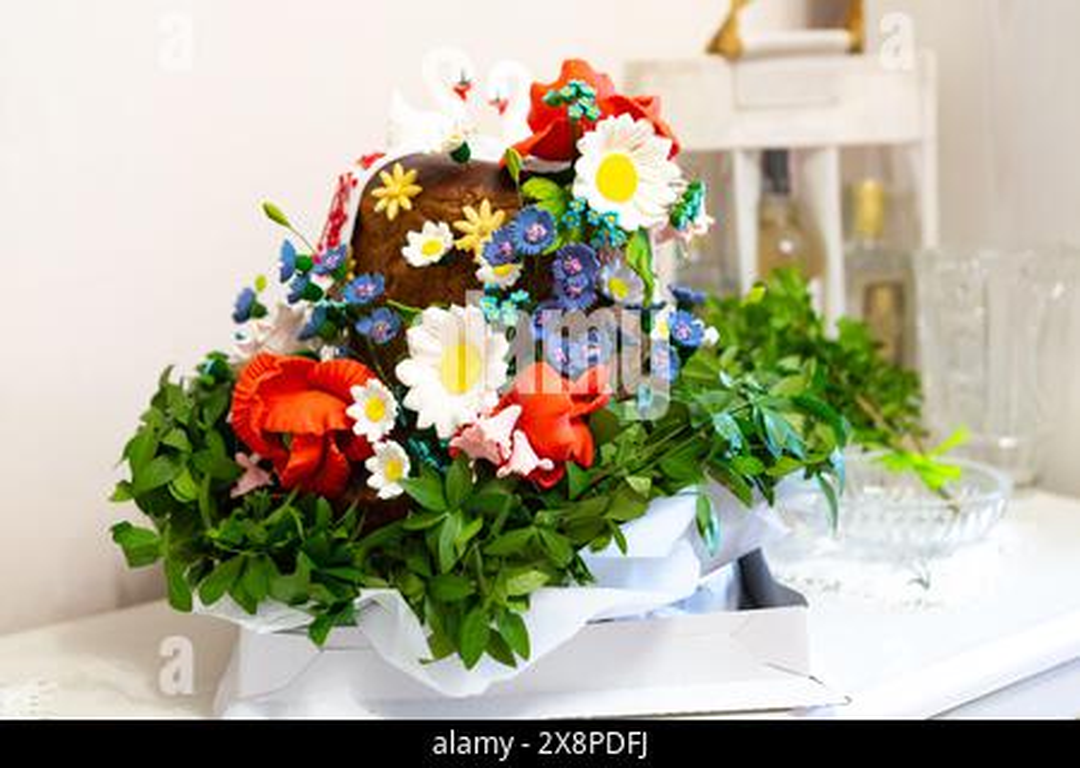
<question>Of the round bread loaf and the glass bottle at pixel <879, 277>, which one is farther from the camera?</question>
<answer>the glass bottle</answer>
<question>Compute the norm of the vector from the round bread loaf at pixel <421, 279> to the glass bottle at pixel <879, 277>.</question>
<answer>0.71 metres</answer>
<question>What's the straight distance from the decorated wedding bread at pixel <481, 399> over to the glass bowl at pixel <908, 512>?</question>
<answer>0.48 metres</answer>
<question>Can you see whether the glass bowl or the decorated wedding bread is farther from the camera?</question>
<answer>the glass bowl</answer>
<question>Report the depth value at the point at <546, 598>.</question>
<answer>1.20 metres</answer>
